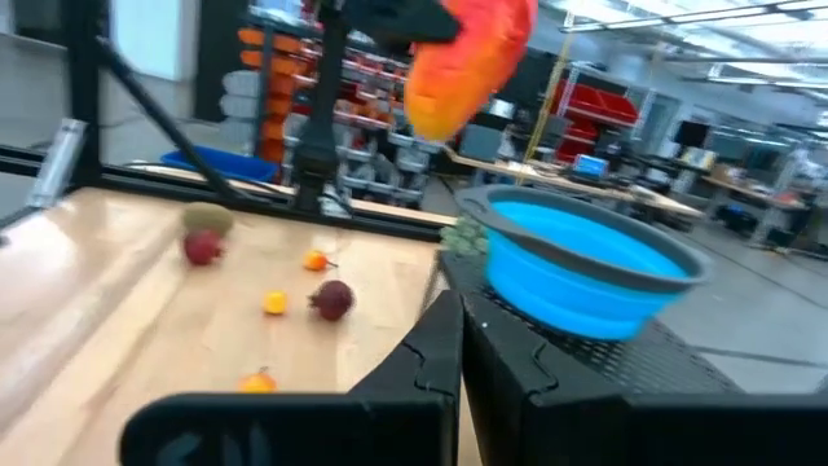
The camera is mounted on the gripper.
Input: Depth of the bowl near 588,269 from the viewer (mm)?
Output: about 285 millimetres
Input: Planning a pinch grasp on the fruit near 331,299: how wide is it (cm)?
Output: about 4.7 centimetres
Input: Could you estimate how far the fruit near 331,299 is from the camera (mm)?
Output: about 510 millimetres
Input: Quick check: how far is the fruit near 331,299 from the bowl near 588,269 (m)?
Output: about 0.319 metres
